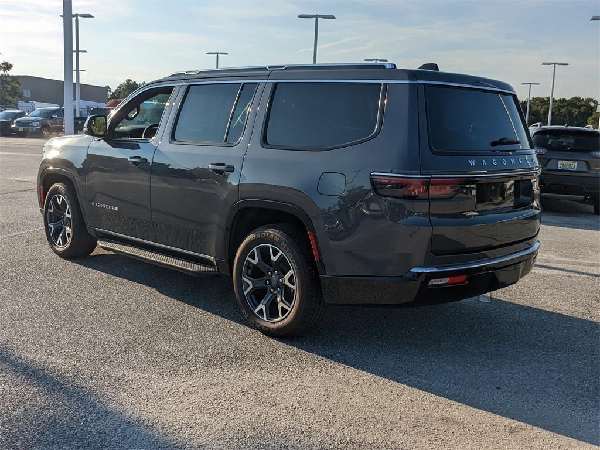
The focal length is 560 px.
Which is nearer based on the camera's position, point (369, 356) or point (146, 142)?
point (369, 356)

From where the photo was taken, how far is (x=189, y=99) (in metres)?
4.74

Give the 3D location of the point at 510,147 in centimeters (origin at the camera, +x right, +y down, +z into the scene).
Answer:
(148, -55, 397)

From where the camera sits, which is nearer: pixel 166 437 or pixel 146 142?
pixel 166 437

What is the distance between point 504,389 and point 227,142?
2580 millimetres

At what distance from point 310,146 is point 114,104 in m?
34.7

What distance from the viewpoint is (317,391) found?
11.0 feet

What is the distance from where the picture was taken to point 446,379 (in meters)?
3.55

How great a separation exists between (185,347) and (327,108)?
190cm

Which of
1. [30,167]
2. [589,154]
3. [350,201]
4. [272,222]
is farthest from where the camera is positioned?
[30,167]

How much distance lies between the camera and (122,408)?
10.0ft

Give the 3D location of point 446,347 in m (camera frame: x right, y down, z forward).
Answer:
(1.05, 0.88, 4.06)

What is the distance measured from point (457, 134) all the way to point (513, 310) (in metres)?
1.99

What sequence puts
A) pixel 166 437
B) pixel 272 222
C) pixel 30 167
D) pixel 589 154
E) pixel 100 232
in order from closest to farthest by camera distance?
pixel 166 437, pixel 272 222, pixel 100 232, pixel 589 154, pixel 30 167

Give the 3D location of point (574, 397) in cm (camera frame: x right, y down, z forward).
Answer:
(163, 103, 336)

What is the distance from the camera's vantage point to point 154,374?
347 cm

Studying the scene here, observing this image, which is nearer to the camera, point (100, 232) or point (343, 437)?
point (343, 437)

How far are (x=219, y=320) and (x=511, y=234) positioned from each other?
2259 mm

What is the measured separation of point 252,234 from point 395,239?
114 centimetres

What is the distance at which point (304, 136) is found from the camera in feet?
12.7

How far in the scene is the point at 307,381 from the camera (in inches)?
136

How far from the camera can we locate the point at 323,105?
3854 mm

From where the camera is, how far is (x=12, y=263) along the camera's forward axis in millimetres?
5820
